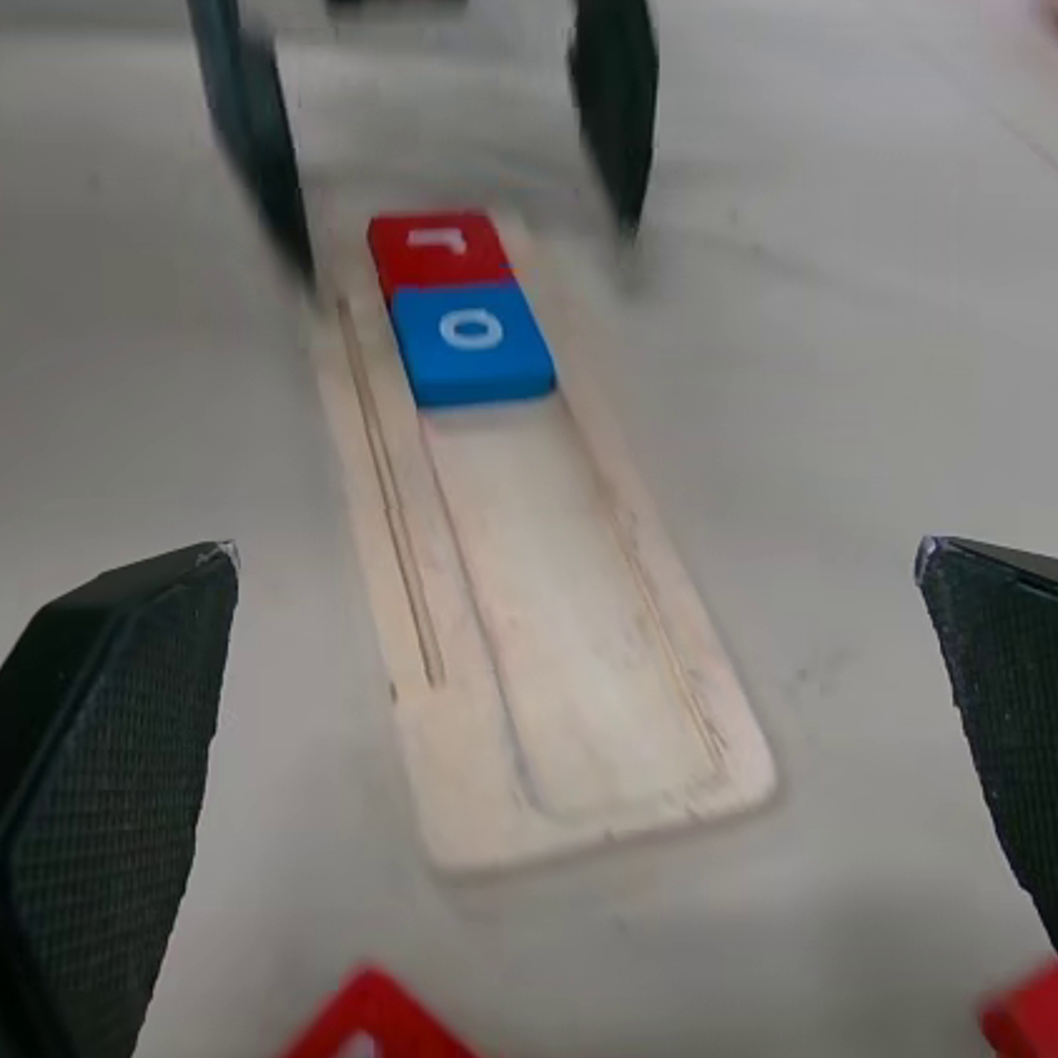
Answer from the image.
The real-world width of the blue block is close to 3.1cm.
The image puts the blue block at a depth of 21.7cm.
Measured from the camera, the long pale wooden tray is 16.6cm away.
